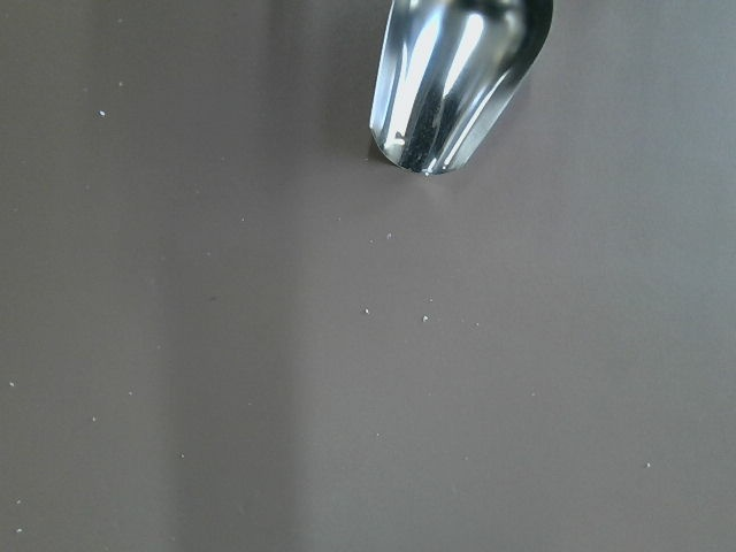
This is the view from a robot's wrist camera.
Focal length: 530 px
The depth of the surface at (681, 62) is 0.36 meters.
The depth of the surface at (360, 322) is 0.37 meters.
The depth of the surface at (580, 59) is 0.36 meters.
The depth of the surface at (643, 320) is 0.37 meters.
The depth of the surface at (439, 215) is 0.37 meters.
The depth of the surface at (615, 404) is 0.37 meters.
